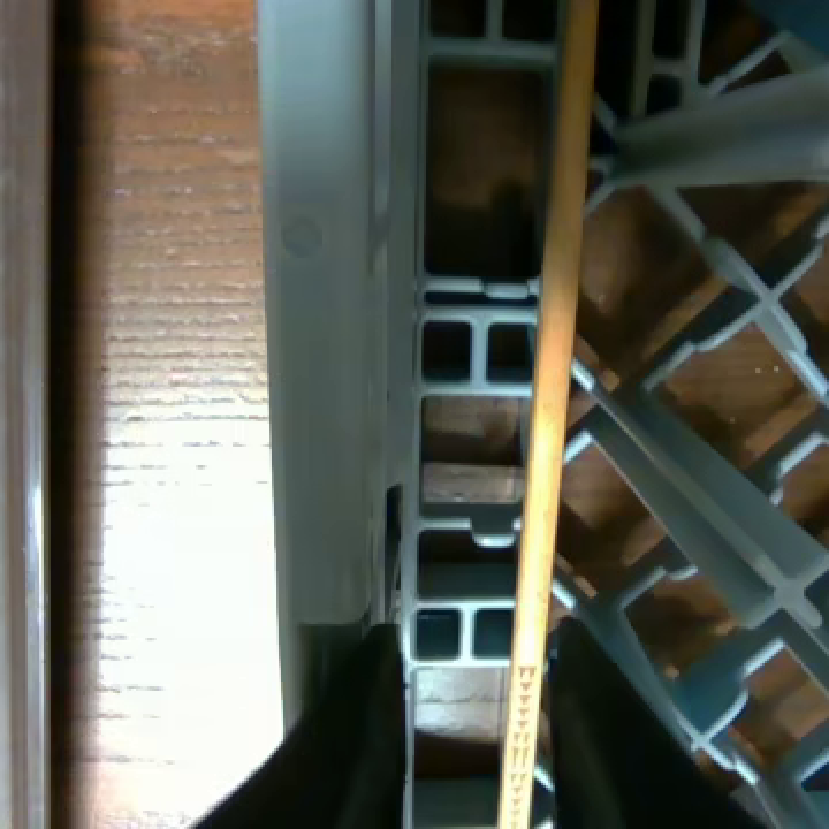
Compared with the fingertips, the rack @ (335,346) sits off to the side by 12 millimetres to the left.
